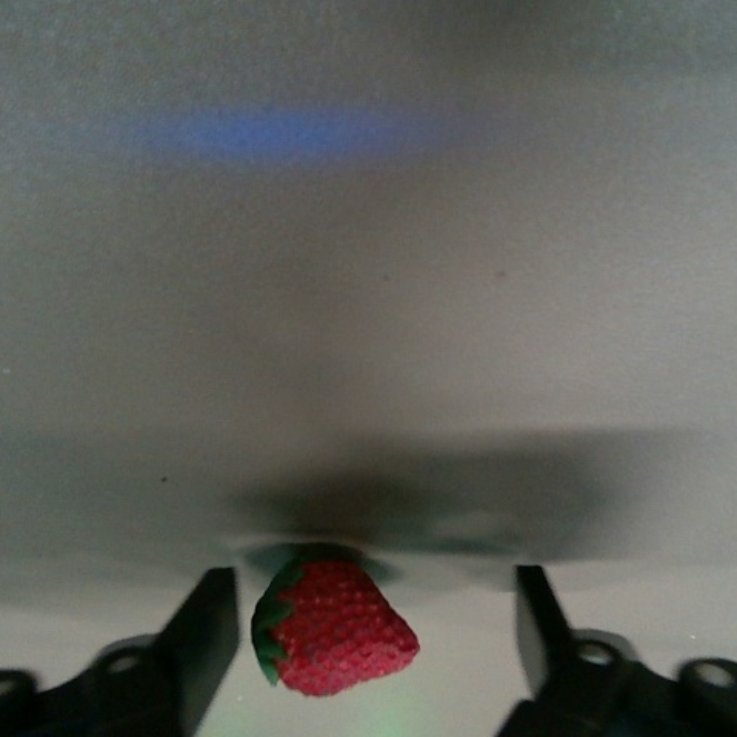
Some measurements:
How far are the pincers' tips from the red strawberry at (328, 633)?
28 millimetres

